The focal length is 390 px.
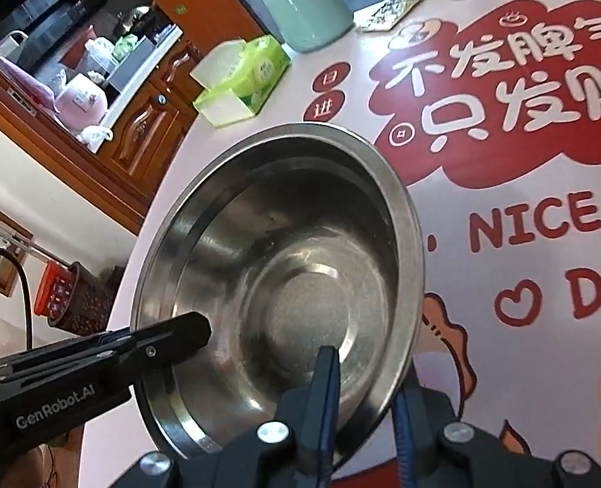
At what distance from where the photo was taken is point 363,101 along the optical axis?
39.8cm

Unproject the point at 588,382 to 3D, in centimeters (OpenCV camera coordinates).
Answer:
(15.0, 7.5, 15.3)

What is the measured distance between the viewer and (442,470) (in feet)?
0.222

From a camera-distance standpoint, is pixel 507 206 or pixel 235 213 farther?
pixel 507 206

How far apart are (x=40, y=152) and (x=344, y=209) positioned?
1.244 meters

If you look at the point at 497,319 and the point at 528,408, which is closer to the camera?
the point at 528,408

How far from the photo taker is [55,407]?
0.317 ft

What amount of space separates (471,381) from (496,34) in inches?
14.38

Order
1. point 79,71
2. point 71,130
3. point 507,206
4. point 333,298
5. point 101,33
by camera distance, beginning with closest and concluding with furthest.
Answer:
point 333,298 → point 507,206 → point 71,130 → point 79,71 → point 101,33

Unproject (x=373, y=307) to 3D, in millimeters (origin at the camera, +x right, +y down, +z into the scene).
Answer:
(30, 26, 155)

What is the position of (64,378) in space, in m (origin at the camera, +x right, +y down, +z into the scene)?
(-0.079, 0.042, 0.104)

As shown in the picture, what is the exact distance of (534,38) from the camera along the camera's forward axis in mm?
305

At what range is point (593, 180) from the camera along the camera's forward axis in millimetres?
205

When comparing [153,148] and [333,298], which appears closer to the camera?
[333,298]

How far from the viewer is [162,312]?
7.50 inches

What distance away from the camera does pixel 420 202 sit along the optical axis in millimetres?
282

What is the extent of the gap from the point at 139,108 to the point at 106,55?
0.325 meters

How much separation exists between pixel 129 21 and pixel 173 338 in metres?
2.033

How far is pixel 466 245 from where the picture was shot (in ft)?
0.792

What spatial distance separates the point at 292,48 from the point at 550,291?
53.0 centimetres

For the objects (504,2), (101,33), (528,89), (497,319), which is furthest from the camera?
(101,33)

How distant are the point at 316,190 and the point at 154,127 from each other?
150.8 centimetres

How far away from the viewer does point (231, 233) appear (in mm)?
197
